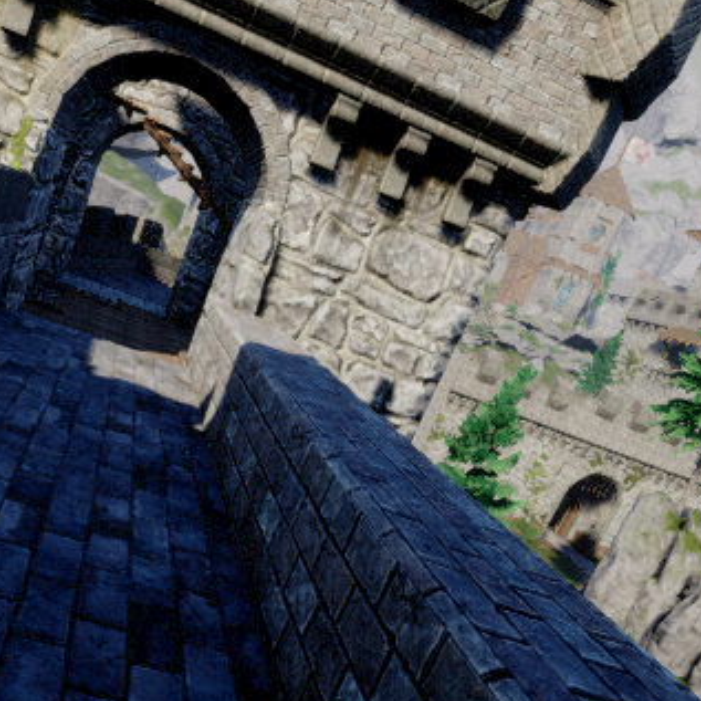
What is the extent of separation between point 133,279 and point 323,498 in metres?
21.9

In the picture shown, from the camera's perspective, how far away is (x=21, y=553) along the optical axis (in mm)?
3337

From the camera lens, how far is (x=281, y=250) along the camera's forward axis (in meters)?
9.95

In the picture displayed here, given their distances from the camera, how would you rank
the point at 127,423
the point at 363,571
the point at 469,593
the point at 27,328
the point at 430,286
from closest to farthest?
the point at 469,593, the point at 363,571, the point at 127,423, the point at 27,328, the point at 430,286

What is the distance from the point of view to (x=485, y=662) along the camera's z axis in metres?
2.04

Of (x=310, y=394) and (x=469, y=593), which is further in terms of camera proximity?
(x=310, y=394)

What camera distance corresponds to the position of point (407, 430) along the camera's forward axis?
36.2 feet

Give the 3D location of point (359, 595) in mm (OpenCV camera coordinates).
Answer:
(34, 1004, 2797)

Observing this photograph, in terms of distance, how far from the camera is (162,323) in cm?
1632

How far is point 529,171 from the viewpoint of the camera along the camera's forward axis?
10.3 meters

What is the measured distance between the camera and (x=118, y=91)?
16303 millimetres

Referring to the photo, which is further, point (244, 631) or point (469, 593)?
point (244, 631)

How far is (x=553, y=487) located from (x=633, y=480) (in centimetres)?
654

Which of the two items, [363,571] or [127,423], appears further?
[127,423]

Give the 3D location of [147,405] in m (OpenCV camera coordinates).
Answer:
(-2.15, 0.59, 7.21)

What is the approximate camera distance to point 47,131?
878 cm

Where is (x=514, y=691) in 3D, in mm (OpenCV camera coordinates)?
(444, 937, 1907)

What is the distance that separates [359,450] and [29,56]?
23.8 feet

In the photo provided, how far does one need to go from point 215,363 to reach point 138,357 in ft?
7.04

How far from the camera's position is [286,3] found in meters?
8.97

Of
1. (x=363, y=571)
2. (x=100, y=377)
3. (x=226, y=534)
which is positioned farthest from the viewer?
(x=100, y=377)

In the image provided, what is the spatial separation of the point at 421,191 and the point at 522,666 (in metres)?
8.80

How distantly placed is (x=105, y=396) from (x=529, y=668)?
5.60m
